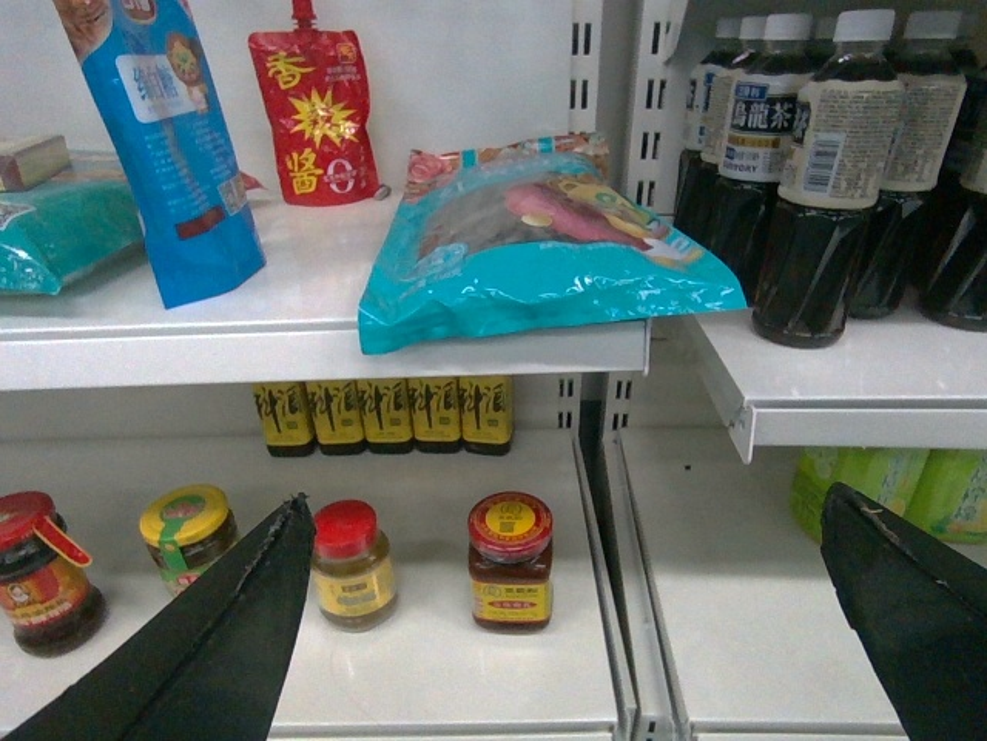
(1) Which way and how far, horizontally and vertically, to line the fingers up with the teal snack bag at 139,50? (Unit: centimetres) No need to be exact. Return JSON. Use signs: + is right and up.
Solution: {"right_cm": -21, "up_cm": 6}
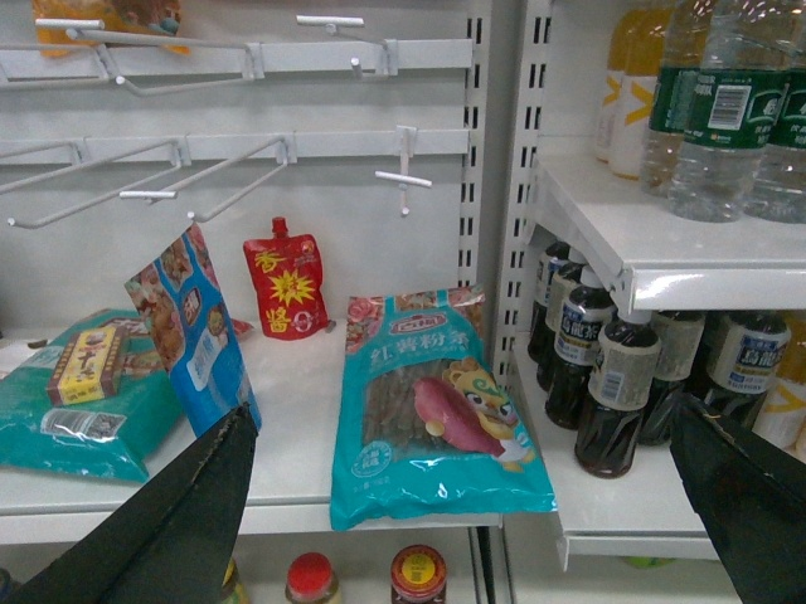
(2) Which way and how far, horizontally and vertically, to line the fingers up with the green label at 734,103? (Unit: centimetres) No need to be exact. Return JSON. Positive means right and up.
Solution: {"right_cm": 24, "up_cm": 1}
